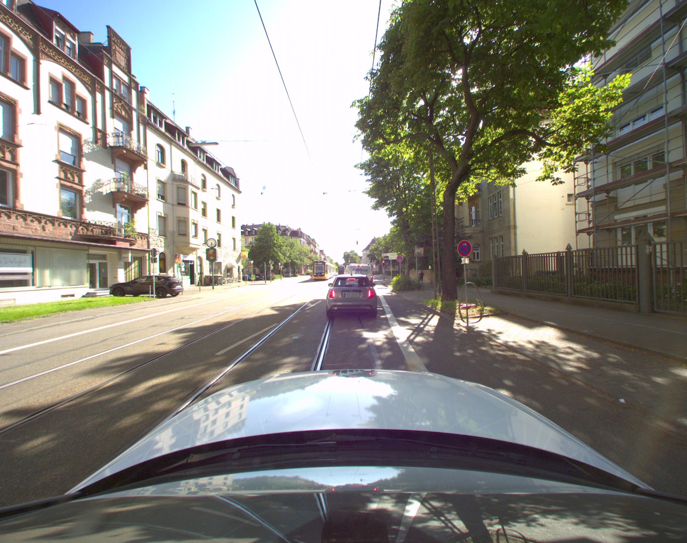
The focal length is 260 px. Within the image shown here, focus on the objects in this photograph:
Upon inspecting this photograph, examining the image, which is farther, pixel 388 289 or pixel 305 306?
pixel 388 289

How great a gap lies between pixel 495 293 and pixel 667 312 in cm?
722

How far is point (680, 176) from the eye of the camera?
10649mm

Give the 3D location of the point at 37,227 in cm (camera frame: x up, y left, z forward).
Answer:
(250, 1752, 1545)

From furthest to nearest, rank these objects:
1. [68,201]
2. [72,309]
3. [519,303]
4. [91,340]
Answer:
[68,201], [72,309], [519,303], [91,340]

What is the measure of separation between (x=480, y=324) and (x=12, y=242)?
22.7m

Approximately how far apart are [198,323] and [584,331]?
1043cm

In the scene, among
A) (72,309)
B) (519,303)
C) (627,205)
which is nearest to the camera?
(519,303)

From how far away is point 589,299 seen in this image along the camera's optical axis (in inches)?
346

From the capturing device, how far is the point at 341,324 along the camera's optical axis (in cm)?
811

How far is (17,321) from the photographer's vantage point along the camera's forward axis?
31.2 ft

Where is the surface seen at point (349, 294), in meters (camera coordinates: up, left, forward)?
(-0.74, -0.19, 8.49)

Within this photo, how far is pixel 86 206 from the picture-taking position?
723 inches

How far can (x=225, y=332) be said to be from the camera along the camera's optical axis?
6.97 metres

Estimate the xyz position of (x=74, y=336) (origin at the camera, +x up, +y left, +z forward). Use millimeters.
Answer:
(-1730, 7280, 7290)

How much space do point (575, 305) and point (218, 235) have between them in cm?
3911

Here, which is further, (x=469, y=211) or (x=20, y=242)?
(x=469, y=211)

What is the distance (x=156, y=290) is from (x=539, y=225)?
99.6 ft

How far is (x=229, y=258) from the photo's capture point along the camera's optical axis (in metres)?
40.3

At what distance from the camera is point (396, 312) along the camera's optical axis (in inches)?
383

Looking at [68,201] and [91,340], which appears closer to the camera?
[91,340]

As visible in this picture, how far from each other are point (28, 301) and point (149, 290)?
547 cm

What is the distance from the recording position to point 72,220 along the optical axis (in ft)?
56.7
